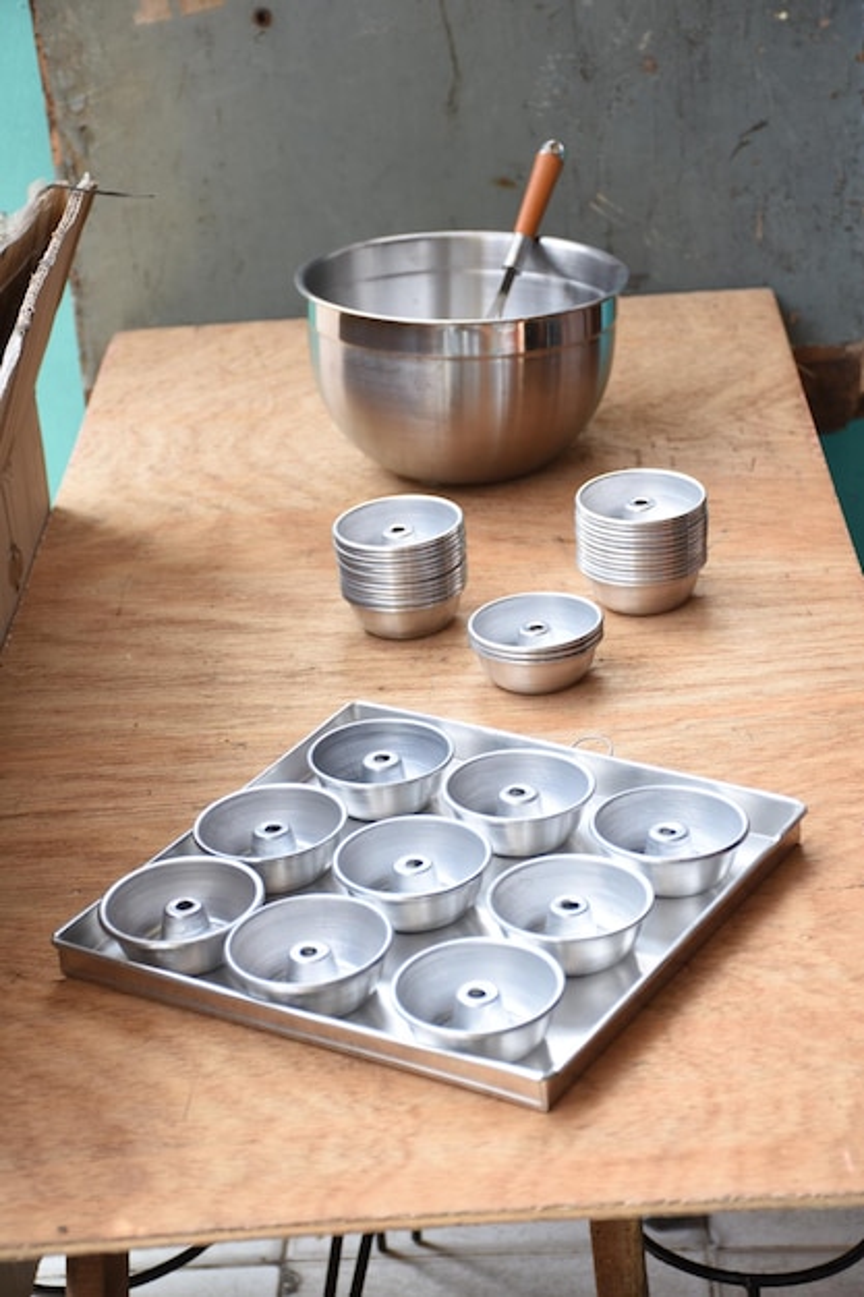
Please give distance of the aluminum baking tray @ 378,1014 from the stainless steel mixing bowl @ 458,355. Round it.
roughly 0.6 m
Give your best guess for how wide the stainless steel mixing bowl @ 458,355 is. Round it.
roughly 0.2 m
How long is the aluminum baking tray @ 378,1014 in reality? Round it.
roughly 0.4 m
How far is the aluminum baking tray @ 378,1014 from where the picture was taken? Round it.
roughly 1.5 m
